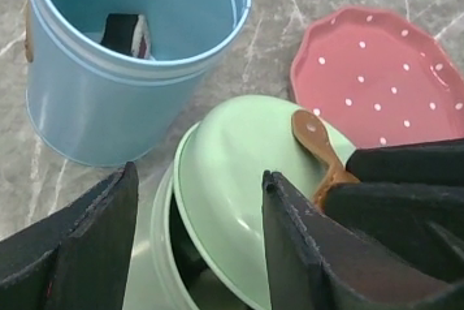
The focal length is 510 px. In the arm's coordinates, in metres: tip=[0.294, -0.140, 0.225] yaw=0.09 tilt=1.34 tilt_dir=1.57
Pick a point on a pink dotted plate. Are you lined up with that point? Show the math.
Pink dotted plate: at (369, 70)
Spot straight below the gripper: (91, 275)
Offset right in the picture ≈ 0.225 m
Offset up in the picture ≈ 0.192 m
Picture right, in the arm's axes = (cos(yaw), sin(yaw)) = (cos(0.09), sin(0.09)) = (0.996, 0.090)
Picture up, in the arm's axes = (-sin(yaw), cos(yaw)) = (-0.090, 0.996)
Move = offset right × picture right + offset up × picture up = 0.225 × (0.996, 0.090) + 0.192 × (-0.090, 0.996) = (0.207, 0.211) m
New position = tip + move = (0.294, -0.140) + (0.207, 0.211) = (0.501, 0.071) m
Length of the move = √(0.207² + 0.211²) = 0.296 m
Lined up (within 0.02 m)? 0.296 ≥ 0.02, so no
